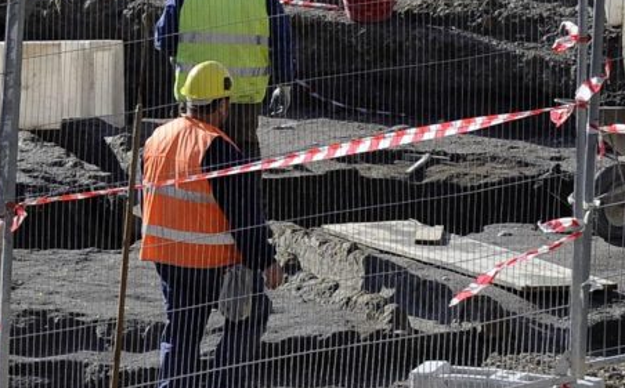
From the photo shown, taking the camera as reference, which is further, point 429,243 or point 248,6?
point 429,243

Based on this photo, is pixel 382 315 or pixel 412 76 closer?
pixel 382 315

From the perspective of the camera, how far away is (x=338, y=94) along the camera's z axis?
28.9 meters

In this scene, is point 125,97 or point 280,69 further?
point 125,97

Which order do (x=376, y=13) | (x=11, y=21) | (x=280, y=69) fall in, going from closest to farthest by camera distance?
(x=11, y=21) < (x=280, y=69) < (x=376, y=13)

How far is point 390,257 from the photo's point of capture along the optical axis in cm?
2111

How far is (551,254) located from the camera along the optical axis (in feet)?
69.6

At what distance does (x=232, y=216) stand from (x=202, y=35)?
9.87 ft

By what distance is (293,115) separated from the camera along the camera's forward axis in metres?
22.6

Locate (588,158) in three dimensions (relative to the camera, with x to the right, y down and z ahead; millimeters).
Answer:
(1235, -161, 14357)

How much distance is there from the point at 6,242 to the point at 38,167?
541 inches

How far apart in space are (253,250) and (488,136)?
15.2 meters

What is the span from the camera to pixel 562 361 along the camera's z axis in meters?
14.7

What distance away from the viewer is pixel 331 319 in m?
18.9

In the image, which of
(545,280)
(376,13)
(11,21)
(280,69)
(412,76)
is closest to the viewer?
(11,21)

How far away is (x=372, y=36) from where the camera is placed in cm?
3101

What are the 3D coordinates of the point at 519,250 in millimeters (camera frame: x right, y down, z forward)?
(1401, 384, 21726)

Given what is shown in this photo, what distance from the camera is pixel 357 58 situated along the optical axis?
1239 inches

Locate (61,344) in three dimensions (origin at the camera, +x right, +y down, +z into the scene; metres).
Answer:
(-1.43, 0.86, 18.30)

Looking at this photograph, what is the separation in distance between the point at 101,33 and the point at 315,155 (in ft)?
54.9

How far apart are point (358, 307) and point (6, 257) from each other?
668cm

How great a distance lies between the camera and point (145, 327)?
18.6 meters

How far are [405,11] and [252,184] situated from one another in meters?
17.1
